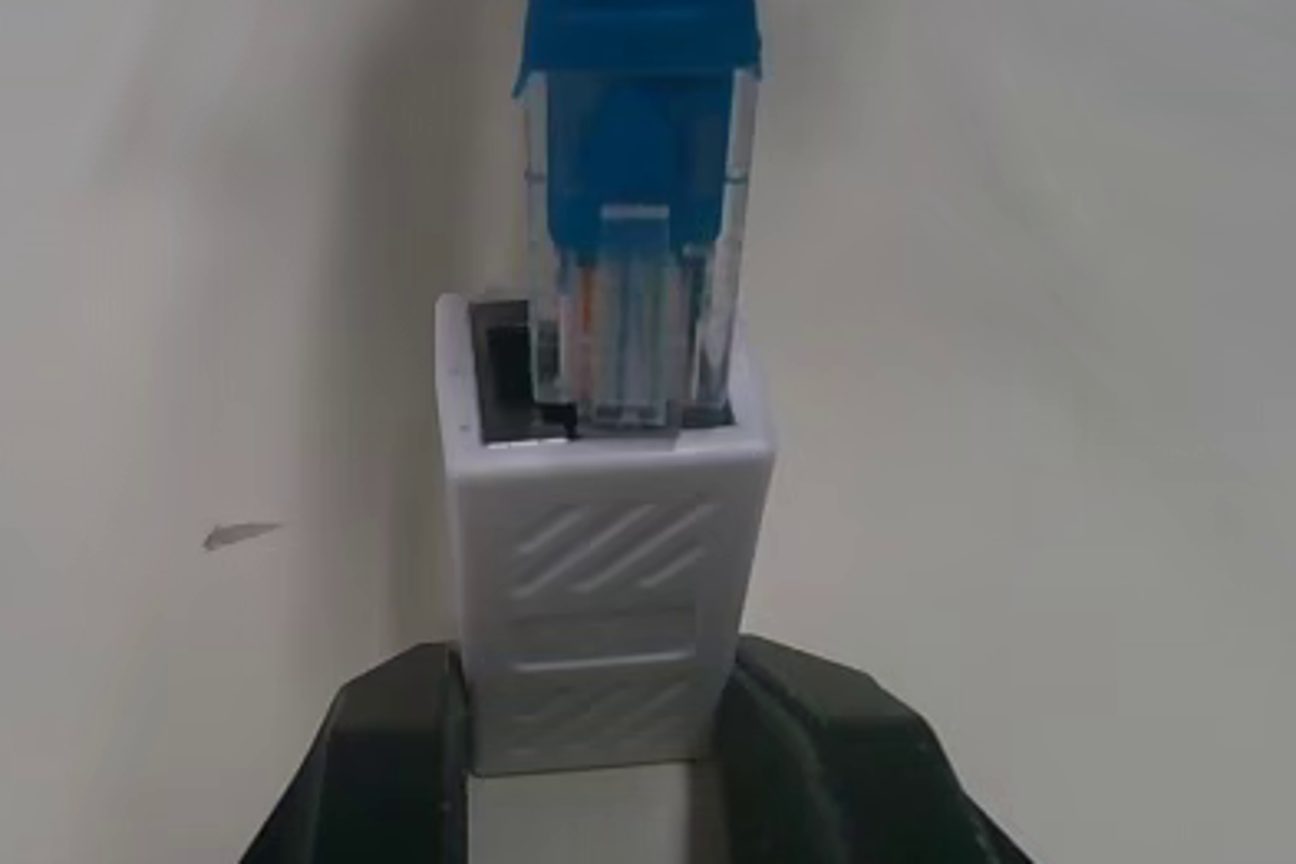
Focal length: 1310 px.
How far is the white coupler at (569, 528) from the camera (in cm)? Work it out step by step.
Real size ≈ 1.9 cm
Endpoints: (456, 539), (758, 512)
Size in the image = √((758 − 456)² + (539 − 512)²) = 303 px
Distance = focal length × real size / size in the image = 1310 × 1.9 / 303 = 8.2 cm
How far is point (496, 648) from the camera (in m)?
0.089
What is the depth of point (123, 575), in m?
0.117
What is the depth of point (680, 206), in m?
0.074
